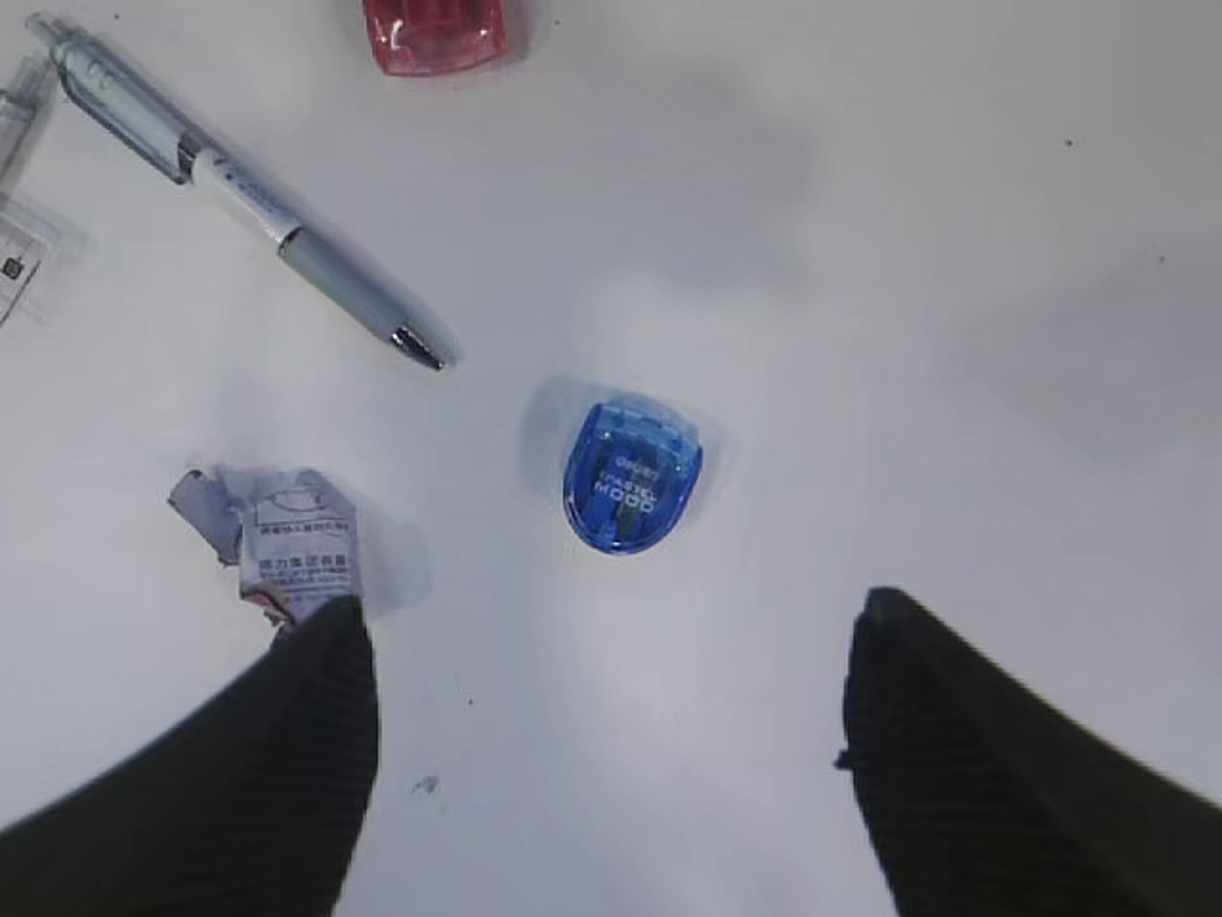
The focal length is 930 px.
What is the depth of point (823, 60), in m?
0.274
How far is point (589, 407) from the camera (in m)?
0.282
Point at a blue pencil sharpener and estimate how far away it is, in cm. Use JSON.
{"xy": [631, 476], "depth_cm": 26.7}
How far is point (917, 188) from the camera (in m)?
0.277
